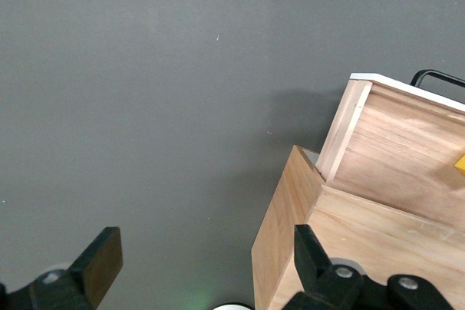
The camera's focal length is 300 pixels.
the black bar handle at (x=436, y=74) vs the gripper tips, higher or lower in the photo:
higher
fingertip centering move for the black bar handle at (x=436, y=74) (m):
right: 0.30; up: 0.12
